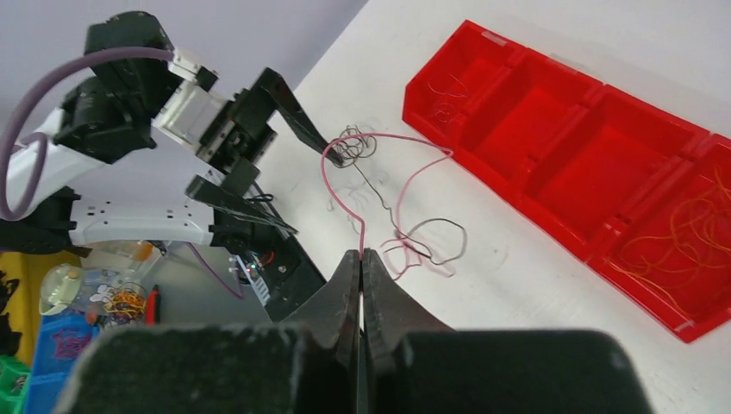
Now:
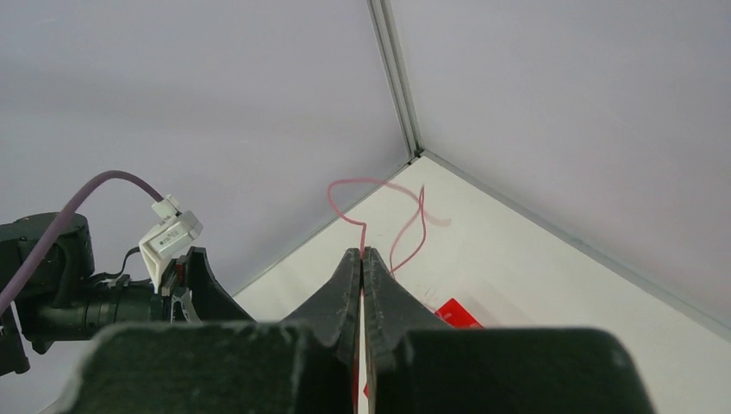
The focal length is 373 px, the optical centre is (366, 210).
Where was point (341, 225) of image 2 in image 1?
[367, 11]
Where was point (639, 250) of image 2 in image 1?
out of view
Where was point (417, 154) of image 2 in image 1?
out of view
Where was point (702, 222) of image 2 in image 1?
out of view
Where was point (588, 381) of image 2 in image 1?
on the gripper
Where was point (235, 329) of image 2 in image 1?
on the gripper
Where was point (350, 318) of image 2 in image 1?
on the gripper
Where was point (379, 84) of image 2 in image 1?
out of view
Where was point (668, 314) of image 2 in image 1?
out of view
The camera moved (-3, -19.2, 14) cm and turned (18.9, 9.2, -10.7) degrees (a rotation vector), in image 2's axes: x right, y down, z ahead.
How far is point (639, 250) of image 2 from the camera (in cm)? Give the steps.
In image 1: out of view, so can't triangulate
Estimated depth: about 52.9 cm
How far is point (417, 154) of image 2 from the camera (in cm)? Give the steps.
In image 1: out of view, so can't triangulate
Estimated depth: about 89.5 cm
